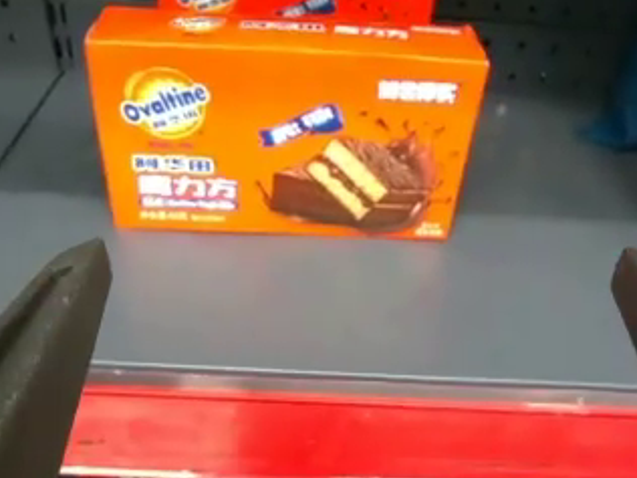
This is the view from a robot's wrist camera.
length the orange box near (285, 124) please 0.179 metres
Tell me the width of the orange box near (285, 124) in the real world. 0.105 metres
Guess how far the orange box near (285, 124) is from the lens. 0.313 metres
